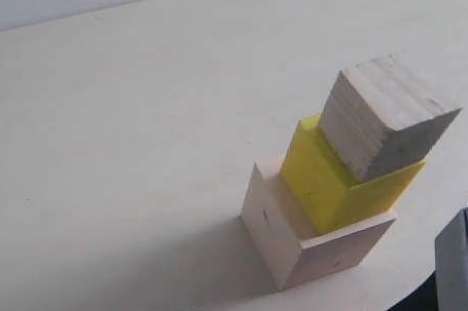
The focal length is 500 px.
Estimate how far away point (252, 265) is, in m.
0.433
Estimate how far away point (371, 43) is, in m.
0.590
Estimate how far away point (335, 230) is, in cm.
36.2
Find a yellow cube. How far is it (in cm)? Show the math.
Pixel: (334, 199)
Endpoints: (285, 159), (391, 205)
Apparent span = √((391 - 285)² + (205 - 159)²) = 116 px
Real span ≈ 8.0 cm
Depth = focal length · real span / apparent span = 500 · 8.0 / 116 = 34.5 cm
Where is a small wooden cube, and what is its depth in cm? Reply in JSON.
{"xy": [297, 255], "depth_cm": 36.5}
